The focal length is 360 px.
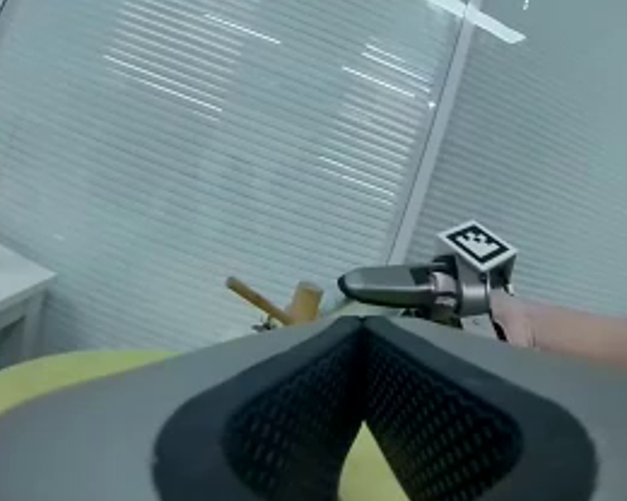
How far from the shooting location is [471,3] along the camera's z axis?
69.6 centimetres

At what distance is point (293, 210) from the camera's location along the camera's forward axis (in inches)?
30.84

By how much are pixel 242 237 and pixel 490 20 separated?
31.49 inches

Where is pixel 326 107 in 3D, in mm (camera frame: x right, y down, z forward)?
(25, -306, 739)

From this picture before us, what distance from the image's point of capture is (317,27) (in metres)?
0.695

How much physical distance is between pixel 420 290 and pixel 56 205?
786mm

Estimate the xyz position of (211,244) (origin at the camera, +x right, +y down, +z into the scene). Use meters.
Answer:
(-0.218, -0.008, 0.785)

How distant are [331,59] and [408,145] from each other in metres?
0.264

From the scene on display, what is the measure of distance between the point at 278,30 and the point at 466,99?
1.543ft

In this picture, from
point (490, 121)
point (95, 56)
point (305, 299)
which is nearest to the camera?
point (305, 299)

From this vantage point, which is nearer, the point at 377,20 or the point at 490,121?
the point at 377,20

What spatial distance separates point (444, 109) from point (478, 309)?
581mm

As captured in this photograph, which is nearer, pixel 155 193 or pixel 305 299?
pixel 305 299

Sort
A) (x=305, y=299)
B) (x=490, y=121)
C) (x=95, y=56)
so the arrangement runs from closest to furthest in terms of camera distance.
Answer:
(x=305, y=299)
(x=95, y=56)
(x=490, y=121)

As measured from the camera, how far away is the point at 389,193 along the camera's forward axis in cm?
79.3

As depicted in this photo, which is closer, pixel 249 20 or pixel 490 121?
pixel 249 20

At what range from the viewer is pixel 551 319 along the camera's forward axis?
1.072 ft

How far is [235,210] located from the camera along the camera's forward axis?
30.45 inches

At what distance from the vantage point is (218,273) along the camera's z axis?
80.1cm

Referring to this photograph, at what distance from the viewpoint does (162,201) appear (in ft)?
2.479

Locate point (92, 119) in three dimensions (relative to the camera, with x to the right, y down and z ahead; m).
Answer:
(-0.484, -0.256, 0.699)

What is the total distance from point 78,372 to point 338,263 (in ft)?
1.753

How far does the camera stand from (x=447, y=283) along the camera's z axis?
1.100ft
